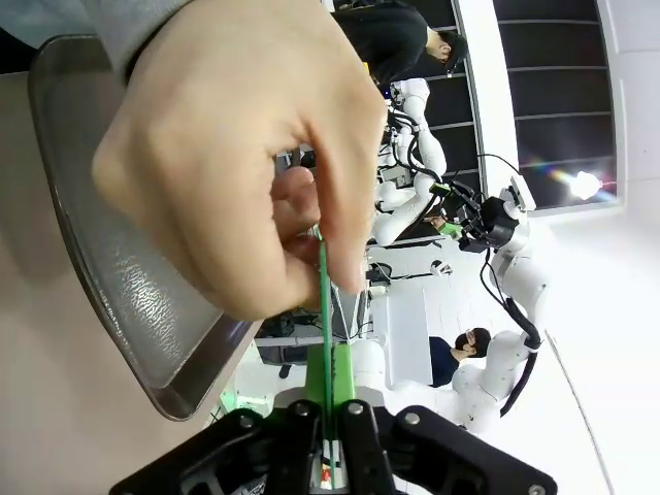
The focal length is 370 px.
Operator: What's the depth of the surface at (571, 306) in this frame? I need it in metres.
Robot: The camera is 3.741 metres from the surface at (571, 306).
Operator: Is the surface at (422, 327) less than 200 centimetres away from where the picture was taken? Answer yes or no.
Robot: No.
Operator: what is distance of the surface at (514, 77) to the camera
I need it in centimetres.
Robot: Roughly 474.1 centimetres from the viewpoint.
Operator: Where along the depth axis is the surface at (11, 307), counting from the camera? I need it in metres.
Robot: I'd say 0.275 metres.
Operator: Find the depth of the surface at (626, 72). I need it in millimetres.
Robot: 3800 millimetres, roughly.
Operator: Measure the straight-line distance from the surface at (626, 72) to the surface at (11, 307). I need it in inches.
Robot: Approximately 256.6 inches.
